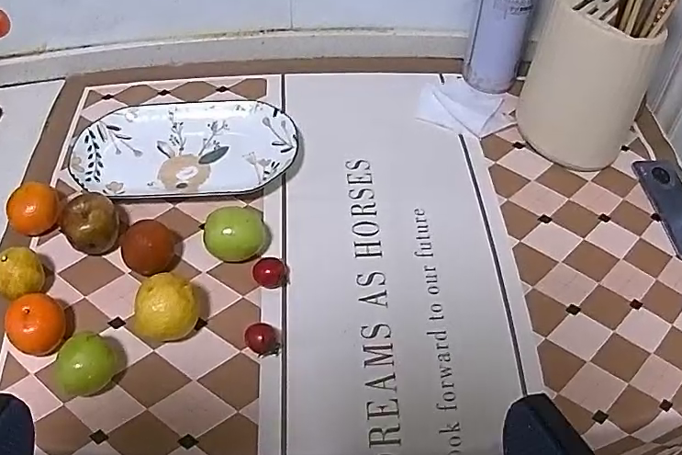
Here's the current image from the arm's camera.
The maximum extent of the empty oval floral plate at (112, 150) is roughly 292mm.
The camera depth at the phone at (676, 210) is 589mm.
The fruit at (89, 363) lies at a distance from the empty oval floral plate at (112, 150) of about 315mm.
